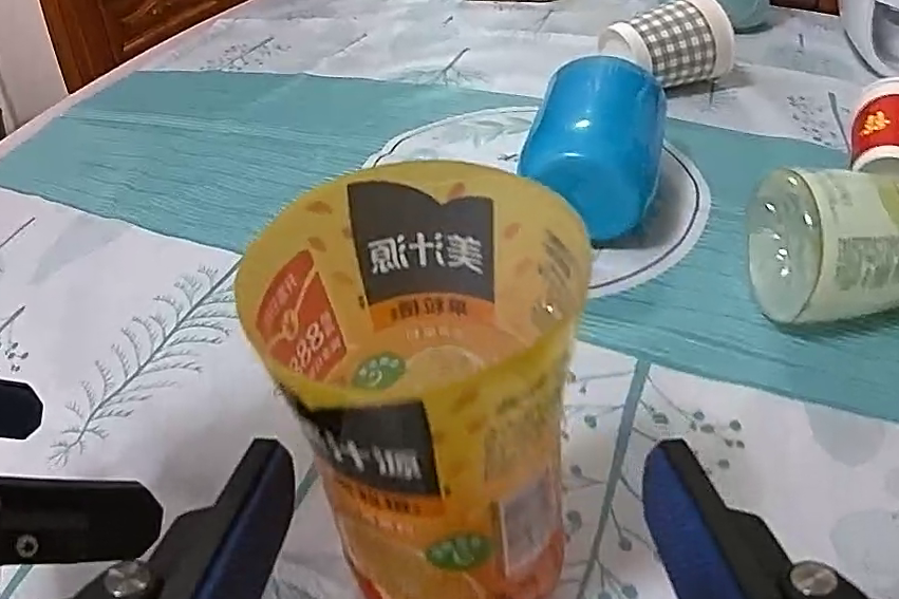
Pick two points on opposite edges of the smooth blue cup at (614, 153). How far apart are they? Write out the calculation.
True size ≈ 6.6 cm
Edges: (535, 120), (658, 171)
Apparent size = √((658 - 535)² + (171 - 120)²) = 133 px
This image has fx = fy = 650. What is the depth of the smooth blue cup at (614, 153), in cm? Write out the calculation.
Distance from the camera = focal length · true size / apparent size = 650 · 6.6 / 133 = 32.3 cm
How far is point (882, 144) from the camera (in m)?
0.286
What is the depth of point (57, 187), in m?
0.421
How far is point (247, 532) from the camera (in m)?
0.093
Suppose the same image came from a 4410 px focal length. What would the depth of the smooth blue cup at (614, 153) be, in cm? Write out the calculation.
Distance from the camera = focal length · true size / apparent size = 4410 · 6.6 / 133 = 218.8 cm
